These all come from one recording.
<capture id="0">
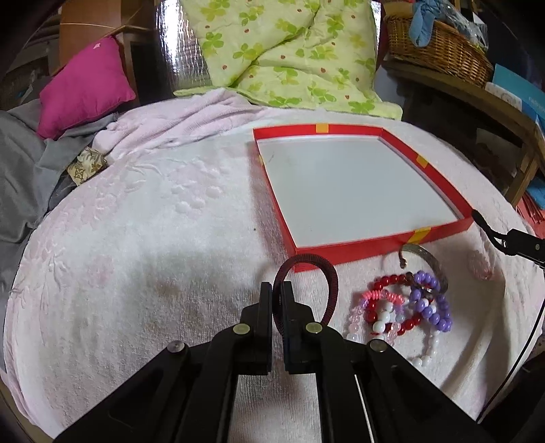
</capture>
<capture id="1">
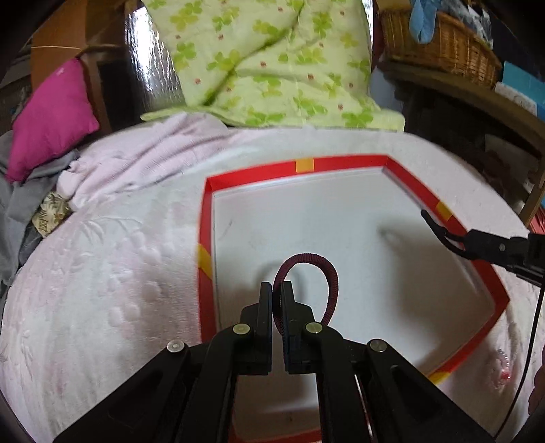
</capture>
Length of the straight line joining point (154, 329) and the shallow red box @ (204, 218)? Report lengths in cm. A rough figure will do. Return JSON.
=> {"result_cm": 12}
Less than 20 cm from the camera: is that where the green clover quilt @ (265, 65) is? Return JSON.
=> {"result": false}
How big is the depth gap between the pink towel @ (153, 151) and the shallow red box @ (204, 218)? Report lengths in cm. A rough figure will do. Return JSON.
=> {"result_cm": 14}
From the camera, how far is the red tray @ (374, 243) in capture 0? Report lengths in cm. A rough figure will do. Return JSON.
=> {"result_cm": 16}
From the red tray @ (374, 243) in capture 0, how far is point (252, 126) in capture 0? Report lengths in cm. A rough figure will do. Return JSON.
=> {"result_cm": 41}
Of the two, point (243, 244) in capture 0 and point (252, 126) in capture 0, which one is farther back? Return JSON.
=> {"result": "point (252, 126) in capture 0"}
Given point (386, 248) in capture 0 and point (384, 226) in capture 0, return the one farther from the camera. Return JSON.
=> {"result": "point (384, 226) in capture 0"}
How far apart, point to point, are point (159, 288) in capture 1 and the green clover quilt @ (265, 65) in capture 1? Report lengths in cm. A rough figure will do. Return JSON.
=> {"result_cm": 71}
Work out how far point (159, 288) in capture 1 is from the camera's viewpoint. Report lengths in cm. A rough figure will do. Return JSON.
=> {"result_cm": 17}
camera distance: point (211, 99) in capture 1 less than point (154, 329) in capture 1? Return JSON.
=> {"result": false}
